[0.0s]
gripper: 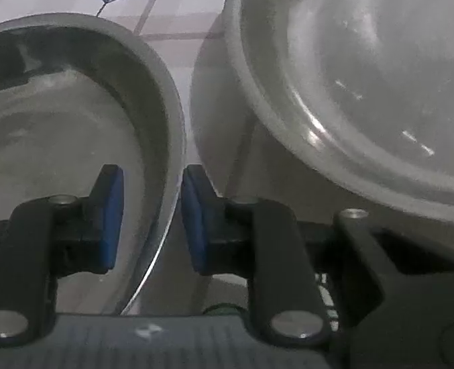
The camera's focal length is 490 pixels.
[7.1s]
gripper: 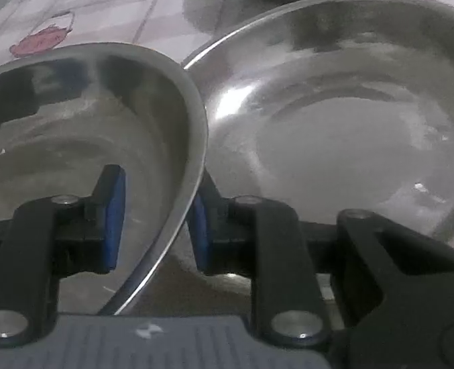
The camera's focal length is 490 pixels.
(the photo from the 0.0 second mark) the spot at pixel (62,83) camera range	7.9in.
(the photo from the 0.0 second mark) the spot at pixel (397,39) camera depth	7.7in.
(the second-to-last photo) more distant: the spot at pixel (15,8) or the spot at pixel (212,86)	The spot at pixel (15,8).
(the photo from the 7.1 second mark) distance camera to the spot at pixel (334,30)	11.4in.
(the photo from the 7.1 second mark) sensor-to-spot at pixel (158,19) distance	16.0in.
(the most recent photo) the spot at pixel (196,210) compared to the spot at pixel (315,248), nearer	The spot at pixel (315,248).
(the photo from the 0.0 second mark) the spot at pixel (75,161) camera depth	7.2in.
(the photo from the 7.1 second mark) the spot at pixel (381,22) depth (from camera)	10.7in.
